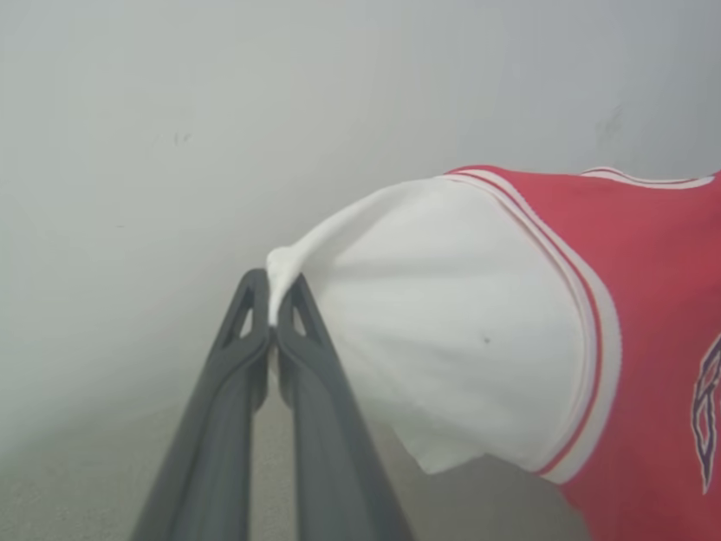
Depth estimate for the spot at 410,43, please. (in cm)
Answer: 56.2
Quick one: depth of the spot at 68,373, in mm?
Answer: 563
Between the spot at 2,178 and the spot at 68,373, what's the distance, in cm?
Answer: 29.7
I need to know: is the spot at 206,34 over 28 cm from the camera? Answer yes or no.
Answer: yes
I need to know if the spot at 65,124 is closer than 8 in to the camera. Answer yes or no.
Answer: no
